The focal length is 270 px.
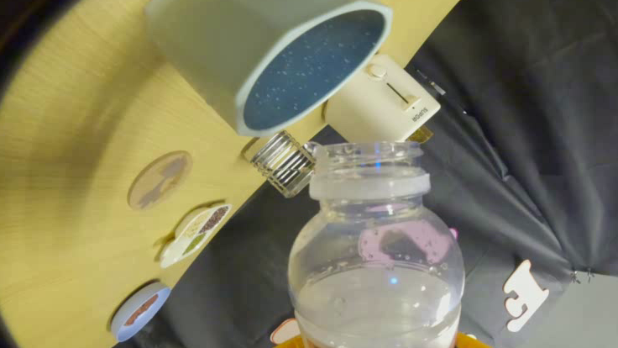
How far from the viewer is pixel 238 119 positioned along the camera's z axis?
0.08 meters

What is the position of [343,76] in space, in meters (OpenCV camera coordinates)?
(0.013, -0.052, 0.120)

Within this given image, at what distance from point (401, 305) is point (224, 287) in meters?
0.79

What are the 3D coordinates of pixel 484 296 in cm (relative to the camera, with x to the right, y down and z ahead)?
(63.7, 51.7, 77.6)

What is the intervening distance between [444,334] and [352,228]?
5.6 centimetres

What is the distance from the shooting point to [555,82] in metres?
0.49

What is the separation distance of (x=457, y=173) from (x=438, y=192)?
0.359 feet

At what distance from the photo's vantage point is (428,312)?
0.07 meters

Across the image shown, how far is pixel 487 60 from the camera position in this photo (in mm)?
621

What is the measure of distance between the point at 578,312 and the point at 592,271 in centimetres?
28.6

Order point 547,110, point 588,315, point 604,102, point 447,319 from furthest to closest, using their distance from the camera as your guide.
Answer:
1. point 588,315
2. point 547,110
3. point 604,102
4. point 447,319

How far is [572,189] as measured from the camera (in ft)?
2.08

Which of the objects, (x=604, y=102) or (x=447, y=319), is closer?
(x=447, y=319)

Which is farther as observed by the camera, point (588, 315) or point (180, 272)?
point (588, 315)

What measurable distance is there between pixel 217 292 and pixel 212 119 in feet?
2.21

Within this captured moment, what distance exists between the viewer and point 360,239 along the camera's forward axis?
8.7 centimetres

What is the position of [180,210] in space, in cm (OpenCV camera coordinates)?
(-17.8, 4.7, 34.5)

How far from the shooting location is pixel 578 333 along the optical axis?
0.68 meters

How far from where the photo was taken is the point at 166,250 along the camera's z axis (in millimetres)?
356

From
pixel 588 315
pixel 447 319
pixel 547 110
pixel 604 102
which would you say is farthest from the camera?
pixel 588 315

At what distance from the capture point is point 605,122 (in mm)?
416

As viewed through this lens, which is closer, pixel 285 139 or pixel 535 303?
pixel 285 139

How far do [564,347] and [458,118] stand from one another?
5.025ft
